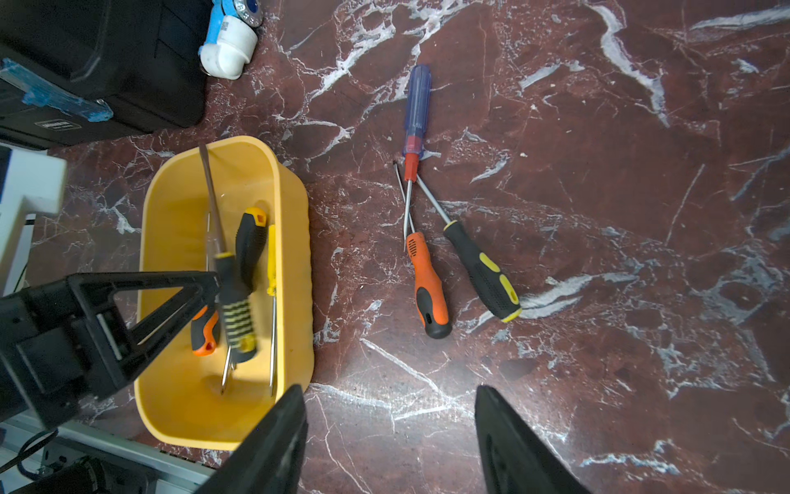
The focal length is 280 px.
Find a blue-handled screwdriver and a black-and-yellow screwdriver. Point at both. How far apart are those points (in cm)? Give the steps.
Blue-handled screwdriver: pixel (418, 107), depth ≈ 25.4 cm
Black-and-yellow screwdriver: pixel (482, 273), depth ≈ 21.5 cm
Offset in the image plane ≈ 14.5 cm
Depth offset = 25.4 − 21.5 = 3.9 cm
Straight-line distance = √(offset in the image plane² + depth offset²) = √(14.5² + 3.9²) = 15.0 cm
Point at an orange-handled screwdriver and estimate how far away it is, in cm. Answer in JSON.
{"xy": [430, 291], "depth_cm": 22.4}
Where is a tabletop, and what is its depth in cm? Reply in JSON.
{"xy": [599, 256], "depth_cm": 21.3}
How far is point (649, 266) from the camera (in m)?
0.20
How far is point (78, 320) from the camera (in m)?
0.16
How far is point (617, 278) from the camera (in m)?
0.21
